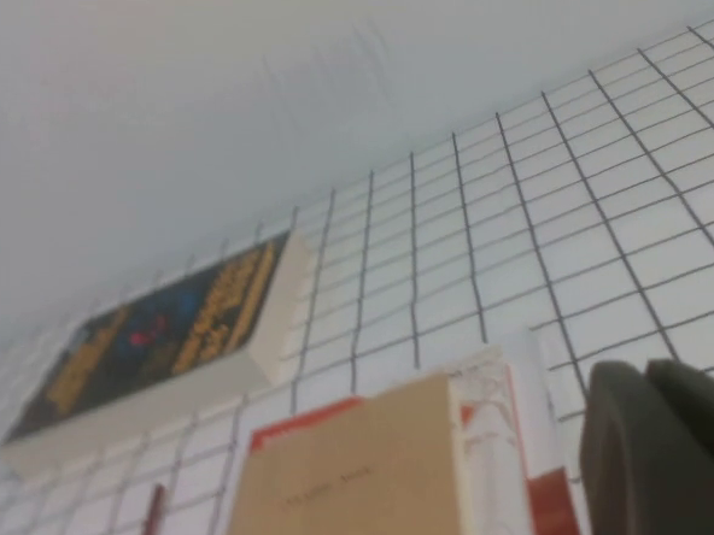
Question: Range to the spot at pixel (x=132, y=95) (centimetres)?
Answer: 78.3 cm

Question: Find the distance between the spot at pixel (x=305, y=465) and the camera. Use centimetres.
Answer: 40.3 cm

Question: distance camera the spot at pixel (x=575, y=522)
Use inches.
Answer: 12.5 in

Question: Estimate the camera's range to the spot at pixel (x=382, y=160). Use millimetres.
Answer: 805 mm

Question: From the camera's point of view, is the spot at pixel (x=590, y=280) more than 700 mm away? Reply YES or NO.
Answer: NO

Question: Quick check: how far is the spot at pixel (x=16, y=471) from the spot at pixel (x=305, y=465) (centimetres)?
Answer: 34.8 cm

